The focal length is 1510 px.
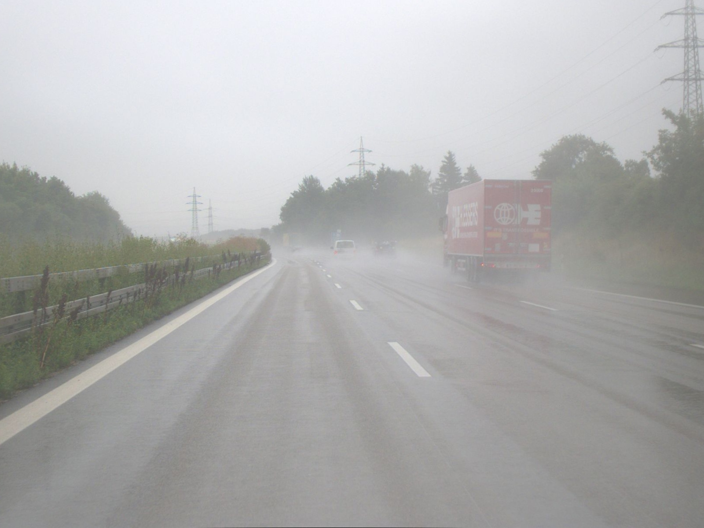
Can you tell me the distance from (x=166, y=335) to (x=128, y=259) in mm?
6696

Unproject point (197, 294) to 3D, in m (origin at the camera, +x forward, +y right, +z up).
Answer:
(38.38, -3.94, -0.78)

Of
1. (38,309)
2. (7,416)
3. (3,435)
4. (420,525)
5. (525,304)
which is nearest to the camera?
(420,525)

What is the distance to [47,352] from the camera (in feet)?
56.4

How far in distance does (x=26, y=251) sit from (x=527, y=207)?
3821 centimetres

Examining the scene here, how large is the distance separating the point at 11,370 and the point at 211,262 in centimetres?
3439

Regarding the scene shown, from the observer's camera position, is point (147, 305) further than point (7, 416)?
Yes

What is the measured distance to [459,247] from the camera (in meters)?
56.6

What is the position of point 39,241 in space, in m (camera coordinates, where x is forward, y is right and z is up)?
(21.66, -4.51, 0.32)

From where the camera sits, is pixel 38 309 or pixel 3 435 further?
pixel 38 309

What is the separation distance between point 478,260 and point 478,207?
6.43 feet

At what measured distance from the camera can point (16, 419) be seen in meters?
12.9

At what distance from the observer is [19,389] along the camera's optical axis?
1501 centimetres

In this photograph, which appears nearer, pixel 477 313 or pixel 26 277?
pixel 26 277

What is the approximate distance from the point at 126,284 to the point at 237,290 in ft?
65.2

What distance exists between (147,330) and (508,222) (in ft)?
105

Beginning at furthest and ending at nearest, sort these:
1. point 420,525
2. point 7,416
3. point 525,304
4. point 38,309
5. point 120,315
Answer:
point 525,304
point 120,315
point 38,309
point 7,416
point 420,525

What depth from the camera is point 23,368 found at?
1565cm

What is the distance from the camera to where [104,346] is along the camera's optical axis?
21.0m

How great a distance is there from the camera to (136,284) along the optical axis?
29034mm

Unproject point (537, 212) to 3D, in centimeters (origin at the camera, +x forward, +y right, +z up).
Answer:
(5640, 693, 190)

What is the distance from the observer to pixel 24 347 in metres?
17.2

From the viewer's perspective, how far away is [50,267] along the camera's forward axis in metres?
21.4
